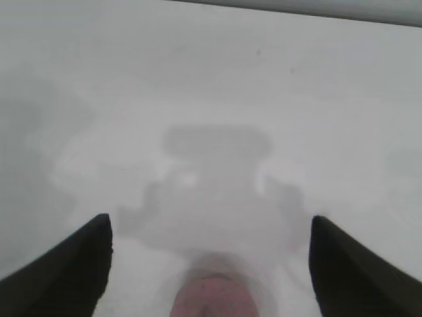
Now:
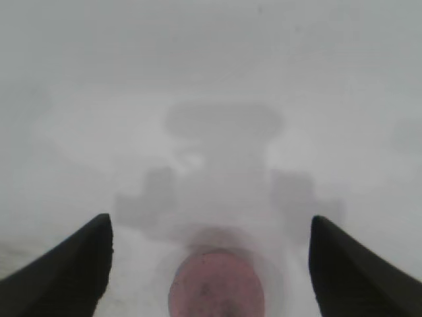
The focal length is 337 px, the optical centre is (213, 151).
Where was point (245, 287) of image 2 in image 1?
[242, 310]
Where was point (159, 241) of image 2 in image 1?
[161, 265]
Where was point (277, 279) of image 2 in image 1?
[271, 302]
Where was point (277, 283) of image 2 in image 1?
[271, 306]
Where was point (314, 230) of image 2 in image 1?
on the gripper
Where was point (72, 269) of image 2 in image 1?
on the gripper
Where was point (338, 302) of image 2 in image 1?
on the gripper
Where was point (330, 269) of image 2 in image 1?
on the gripper
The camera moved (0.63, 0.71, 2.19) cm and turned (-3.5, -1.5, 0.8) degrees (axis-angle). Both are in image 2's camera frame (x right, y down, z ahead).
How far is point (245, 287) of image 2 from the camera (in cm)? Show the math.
Match in image 1: (242, 310)
Lens distortion: small
Corrected for the turn = (242, 310) rotated by (3.5, 1.5, -0.8) degrees = (252, 285)
Disparity in x = 252 − 245 = 7 px, too small to triangulate
Depth ≈ 20.7 cm
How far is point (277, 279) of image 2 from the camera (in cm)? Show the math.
Match in image 1: (271, 302)
Lens distortion: small
Corrected for the turn = (271, 302) rotated by (3.5, 1.5, -0.8) degrees = (280, 278)
Disparity in x = 280 − 277 = 3 px, too small to triangulate
Depth ≈ 22.8 cm
